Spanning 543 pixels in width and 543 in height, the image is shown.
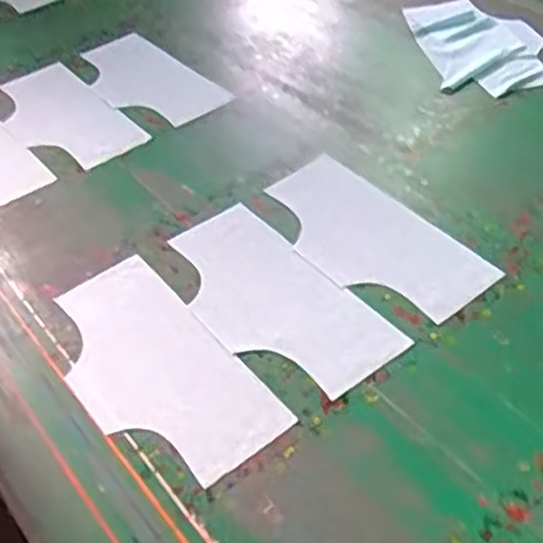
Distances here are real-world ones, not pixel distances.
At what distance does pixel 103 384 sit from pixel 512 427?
398 mm

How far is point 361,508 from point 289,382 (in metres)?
0.154

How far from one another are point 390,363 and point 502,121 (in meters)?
0.485

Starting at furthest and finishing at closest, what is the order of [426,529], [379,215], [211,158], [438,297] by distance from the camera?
[211,158] → [379,215] → [438,297] → [426,529]

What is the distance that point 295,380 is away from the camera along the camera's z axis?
2.512 ft

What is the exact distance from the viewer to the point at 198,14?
58.08 inches

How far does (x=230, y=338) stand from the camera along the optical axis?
0.804 metres

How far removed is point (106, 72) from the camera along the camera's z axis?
1244 mm

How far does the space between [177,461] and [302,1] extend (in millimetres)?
1025

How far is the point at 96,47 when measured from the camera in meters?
1.299

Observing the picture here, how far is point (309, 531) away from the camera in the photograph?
64.5 cm

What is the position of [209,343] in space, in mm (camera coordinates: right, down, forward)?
(-64, 74, 782)

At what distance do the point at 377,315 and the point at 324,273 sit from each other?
0.284ft

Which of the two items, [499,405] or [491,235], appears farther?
[491,235]

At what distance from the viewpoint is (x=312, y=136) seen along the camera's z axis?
43.13 inches

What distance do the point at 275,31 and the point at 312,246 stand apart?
1.900 feet

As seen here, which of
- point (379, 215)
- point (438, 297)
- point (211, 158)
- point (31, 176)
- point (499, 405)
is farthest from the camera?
point (31, 176)

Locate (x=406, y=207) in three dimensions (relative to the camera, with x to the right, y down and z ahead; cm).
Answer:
(16.7, -8.0, 93.2)

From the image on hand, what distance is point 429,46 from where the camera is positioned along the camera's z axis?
124.5cm

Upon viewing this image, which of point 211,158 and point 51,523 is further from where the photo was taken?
point 211,158

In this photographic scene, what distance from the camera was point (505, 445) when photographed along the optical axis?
27.22 inches

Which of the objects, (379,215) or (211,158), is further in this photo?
(211,158)

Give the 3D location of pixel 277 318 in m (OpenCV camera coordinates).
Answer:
(0.006, 0.050, 0.818)
